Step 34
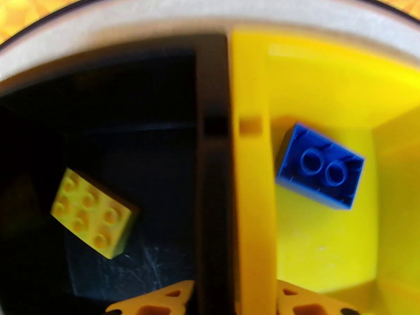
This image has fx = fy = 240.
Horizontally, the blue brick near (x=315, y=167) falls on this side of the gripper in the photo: right
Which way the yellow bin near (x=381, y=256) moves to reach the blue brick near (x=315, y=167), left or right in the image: left.
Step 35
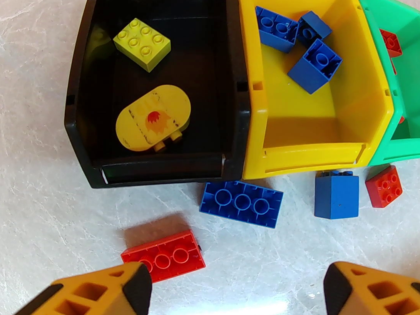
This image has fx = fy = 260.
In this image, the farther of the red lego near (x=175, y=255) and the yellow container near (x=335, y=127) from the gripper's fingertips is the yellow container.
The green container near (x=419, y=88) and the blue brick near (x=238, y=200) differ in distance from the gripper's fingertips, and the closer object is the blue brick.
